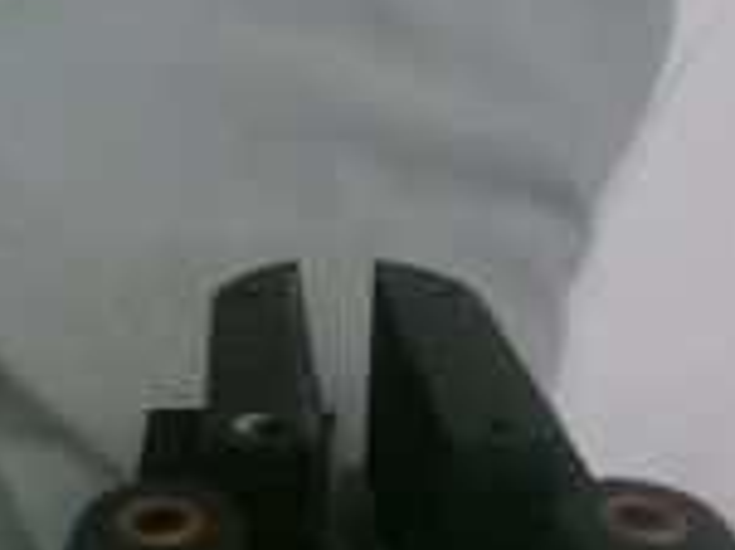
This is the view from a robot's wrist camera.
[INFO] nearer the camera, the surface at [85, 153] or the surface at [649, 90]: The surface at [85, 153]
[INFO] lens-to-sleeve at pixel [304, 26] distance: 190 millimeters
[INFO] range the surface at [240, 201] to the sleeve at pixel [304, 26]: 46 millimeters
